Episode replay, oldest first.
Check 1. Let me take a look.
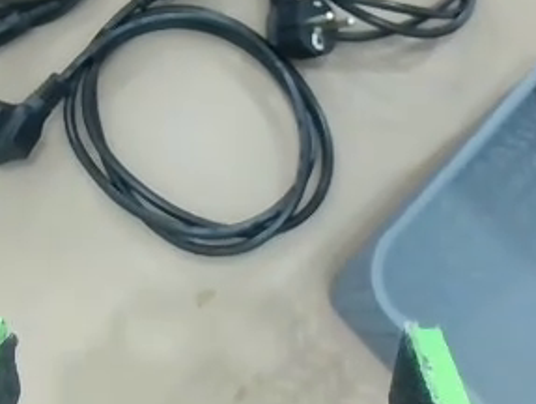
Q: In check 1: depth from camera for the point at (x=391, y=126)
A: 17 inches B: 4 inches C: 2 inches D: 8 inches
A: A
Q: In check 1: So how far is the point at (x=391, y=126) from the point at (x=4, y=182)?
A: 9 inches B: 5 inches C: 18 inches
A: A
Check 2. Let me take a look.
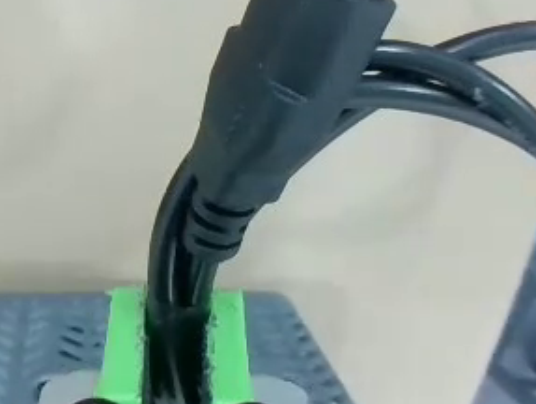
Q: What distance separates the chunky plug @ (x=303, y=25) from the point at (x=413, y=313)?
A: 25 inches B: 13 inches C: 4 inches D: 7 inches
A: B
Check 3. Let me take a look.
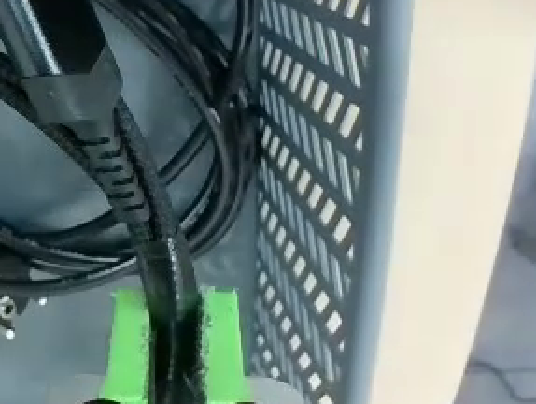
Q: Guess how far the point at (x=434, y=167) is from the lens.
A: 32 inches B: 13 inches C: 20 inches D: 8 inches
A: B
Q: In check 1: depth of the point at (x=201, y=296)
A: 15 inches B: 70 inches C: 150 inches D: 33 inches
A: A
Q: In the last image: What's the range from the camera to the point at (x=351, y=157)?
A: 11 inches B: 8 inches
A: B
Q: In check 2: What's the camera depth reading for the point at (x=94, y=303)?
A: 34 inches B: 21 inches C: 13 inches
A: C
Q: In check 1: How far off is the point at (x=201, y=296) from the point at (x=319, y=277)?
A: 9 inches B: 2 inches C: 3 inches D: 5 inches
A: C
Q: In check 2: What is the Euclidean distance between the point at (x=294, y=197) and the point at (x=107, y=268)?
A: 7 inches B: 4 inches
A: B
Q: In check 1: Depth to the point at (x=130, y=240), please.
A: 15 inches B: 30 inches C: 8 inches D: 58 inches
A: A
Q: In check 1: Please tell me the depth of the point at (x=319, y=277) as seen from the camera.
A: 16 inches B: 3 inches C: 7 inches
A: A
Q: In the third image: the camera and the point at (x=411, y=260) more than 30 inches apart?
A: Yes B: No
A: B
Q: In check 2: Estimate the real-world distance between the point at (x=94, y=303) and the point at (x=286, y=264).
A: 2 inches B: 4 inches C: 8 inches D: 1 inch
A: B
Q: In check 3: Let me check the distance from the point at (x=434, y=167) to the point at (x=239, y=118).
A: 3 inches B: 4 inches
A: B
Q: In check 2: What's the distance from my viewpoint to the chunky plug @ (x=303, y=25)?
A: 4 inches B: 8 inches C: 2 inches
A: A
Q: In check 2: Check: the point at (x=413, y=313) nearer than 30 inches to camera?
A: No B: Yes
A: B
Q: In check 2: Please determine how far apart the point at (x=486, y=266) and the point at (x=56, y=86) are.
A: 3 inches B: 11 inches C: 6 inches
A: B
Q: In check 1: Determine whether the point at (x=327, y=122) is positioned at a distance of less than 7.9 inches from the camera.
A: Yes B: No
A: B
